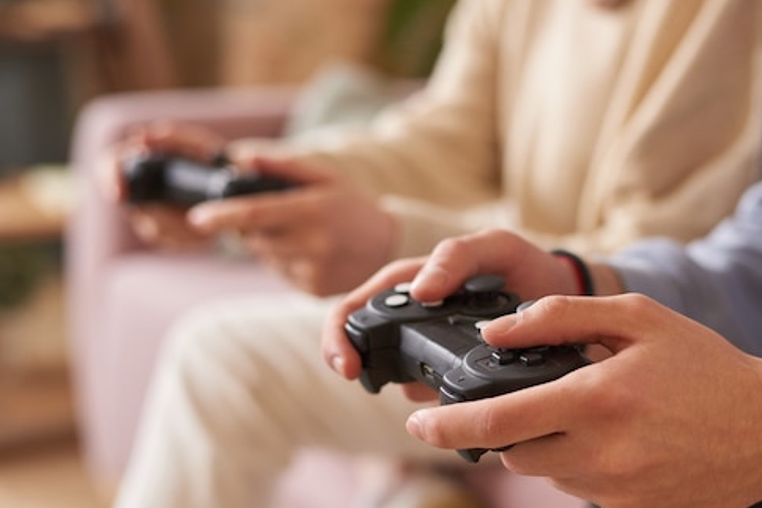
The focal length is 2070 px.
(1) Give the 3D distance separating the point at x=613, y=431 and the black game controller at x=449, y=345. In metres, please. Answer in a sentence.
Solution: In the real scene, the point at x=613, y=431 and the black game controller at x=449, y=345 are separated by 0.126 m, point to point.
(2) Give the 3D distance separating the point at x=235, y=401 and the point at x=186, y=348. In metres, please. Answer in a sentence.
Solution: In the real scene, the point at x=235, y=401 and the point at x=186, y=348 are separated by 0.072 m, point to point.
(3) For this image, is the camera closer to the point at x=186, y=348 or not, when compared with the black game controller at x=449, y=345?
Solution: Nope
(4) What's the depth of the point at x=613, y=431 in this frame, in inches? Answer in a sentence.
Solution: The point at x=613, y=431 is at a depth of 37.3 in.
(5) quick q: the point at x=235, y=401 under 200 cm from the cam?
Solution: Yep
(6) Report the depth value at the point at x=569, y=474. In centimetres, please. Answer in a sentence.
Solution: The distance between the lens and the point at x=569, y=474 is 96.4 cm.
